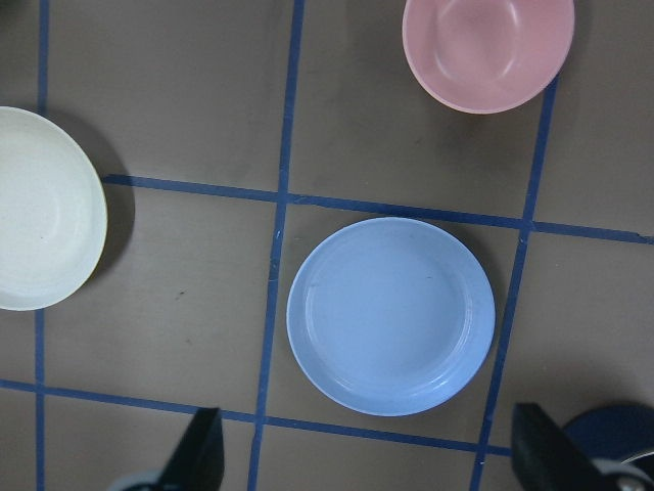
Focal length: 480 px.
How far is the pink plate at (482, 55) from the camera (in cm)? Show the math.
True span ≈ 12.6 cm
Edges: (407, 56), (565, 56)
Apparent span = 565 - 407 = 158 px
Depth = focal length * true span / apparent span = 480 * 12.6 / 158 = 38.3 cm
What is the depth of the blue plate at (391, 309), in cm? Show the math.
True span ≈ 19.9 cm
Edges: (287, 317), (494, 317)
Apparent span = 494 - 287 = 207 px
Depth = focal length * true span / apparent span = 480 * 19.9 / 207 = 46.1 cm
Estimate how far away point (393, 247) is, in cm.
46.7
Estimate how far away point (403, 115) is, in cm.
44.8
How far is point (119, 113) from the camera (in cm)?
46.4
